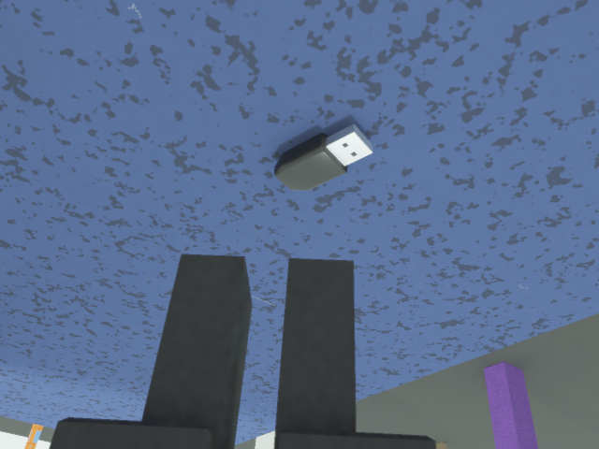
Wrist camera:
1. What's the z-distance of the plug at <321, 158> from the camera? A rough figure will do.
approximately 185 mm
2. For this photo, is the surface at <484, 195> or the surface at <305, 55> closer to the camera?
the surface at <305, 55>
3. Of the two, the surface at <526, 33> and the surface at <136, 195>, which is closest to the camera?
the surface at <526, 33>
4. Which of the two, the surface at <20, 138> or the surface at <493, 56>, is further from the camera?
the surface at <20, 138>
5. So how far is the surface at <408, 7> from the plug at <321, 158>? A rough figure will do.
approximately 58 mm
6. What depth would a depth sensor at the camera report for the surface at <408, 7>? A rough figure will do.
approximately 148 mm
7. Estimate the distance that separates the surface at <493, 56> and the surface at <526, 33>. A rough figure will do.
approximately 11 mm
